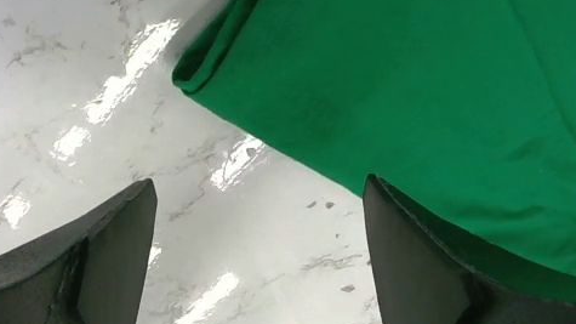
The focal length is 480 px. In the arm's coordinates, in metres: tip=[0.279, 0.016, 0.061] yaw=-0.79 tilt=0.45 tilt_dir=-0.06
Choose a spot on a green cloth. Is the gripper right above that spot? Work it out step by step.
Green cloth: at (434, 37)
Spot straight below the gripper: (213, 108)
Gap right in the image ≈ 0.103 m
Gap up in the image ≈ 0.015 m
Image right, in the arm's axes = (cos(yaw), sin(yaw)) = (cos(-0.79), sin(-0.79)) = (0.704, -0.710)
Image up, in the arm's axes = (-sin(yaw), cos(yaw)) = (0.710, 0.704)
Move = gap right · image right + gap up · image up = 0.103 · (0.704, -0.710) + 0.015 · (0.710, 0.704) = (0.083, -0.063) m
Target = tip + move = (0.279, 0.016) + (0.083, -0.063) = (0.362, -0.047) m
Distance to move = √(0.083² + (-0.063)²) = 0.104 m
Lined up (within 0.02 m)? 0.104 ≥ 0.02, so no
